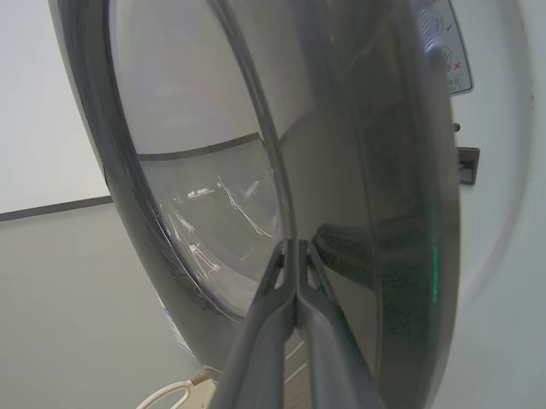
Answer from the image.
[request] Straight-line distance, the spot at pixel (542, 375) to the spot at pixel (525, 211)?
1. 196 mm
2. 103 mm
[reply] 2.
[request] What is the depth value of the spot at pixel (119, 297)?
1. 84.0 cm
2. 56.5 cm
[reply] 1.
